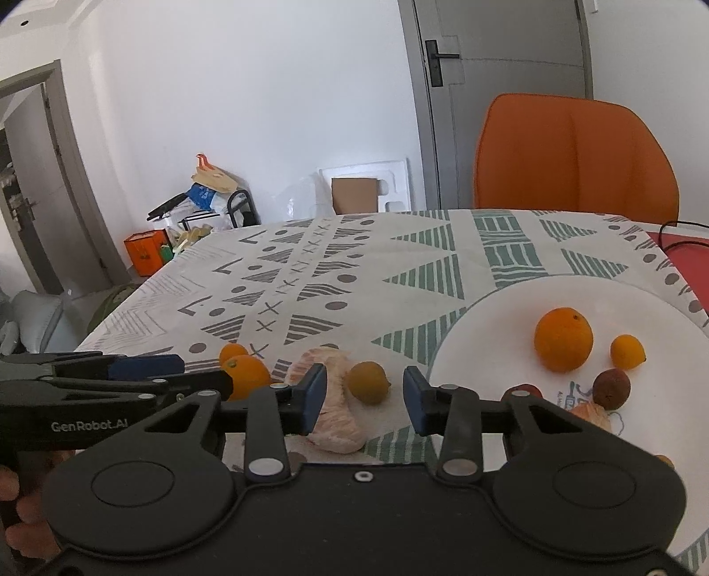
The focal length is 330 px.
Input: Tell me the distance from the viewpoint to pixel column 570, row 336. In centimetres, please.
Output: 17.5 centimetres
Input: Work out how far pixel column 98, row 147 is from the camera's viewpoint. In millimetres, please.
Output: 1744 millimetres
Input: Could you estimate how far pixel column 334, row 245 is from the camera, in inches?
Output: 15.8 inches
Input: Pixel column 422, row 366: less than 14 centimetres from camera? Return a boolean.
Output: false
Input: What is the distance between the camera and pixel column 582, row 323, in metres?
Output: 0.176 metres
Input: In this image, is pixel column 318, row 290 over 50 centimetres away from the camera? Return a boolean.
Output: false
